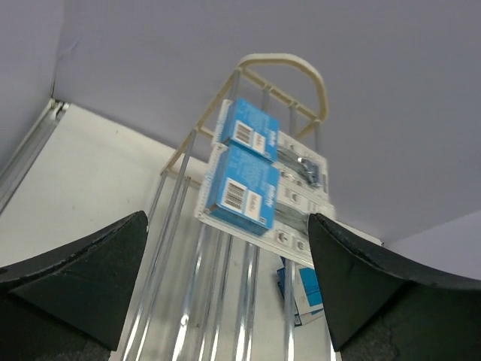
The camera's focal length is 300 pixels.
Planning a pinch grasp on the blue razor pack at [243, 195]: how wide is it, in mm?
74

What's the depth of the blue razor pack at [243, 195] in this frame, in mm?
313

